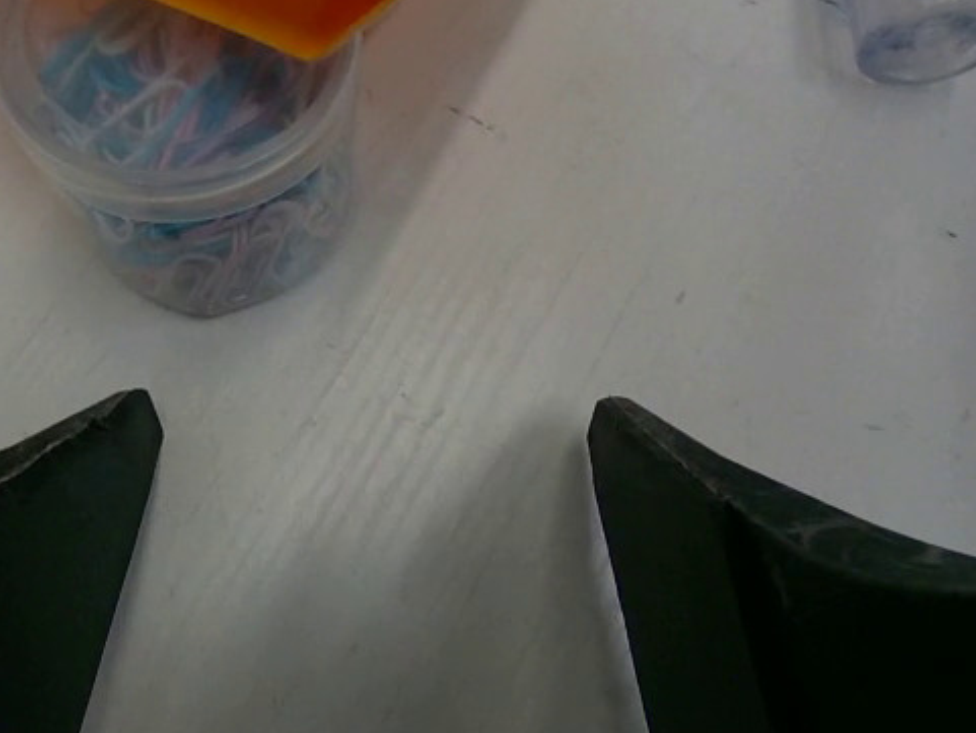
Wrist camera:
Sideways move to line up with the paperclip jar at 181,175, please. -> left 2.9 centimetres
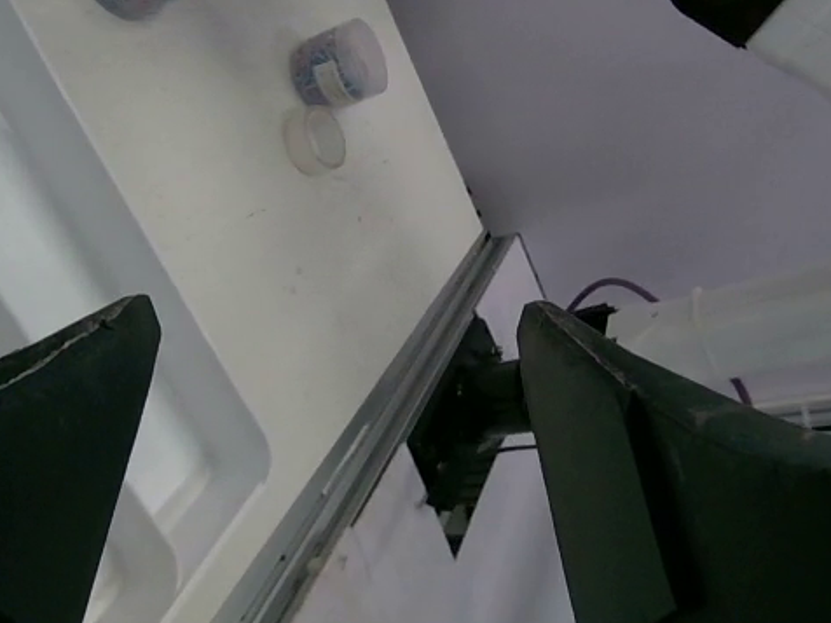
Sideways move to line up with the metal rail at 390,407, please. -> right 2.8 centimetres
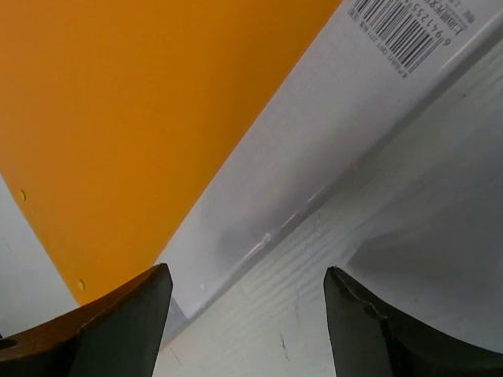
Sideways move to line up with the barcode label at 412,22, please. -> right 4.4 centimetres
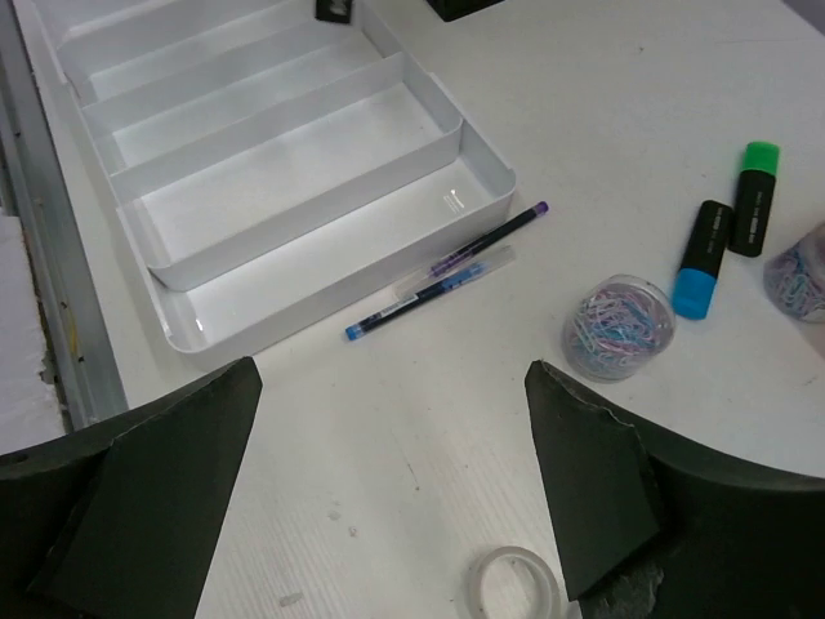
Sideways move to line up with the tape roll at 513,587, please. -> right 6.7 centimetres
